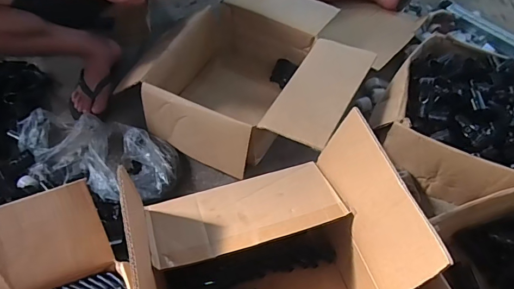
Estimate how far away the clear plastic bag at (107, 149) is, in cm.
84.8
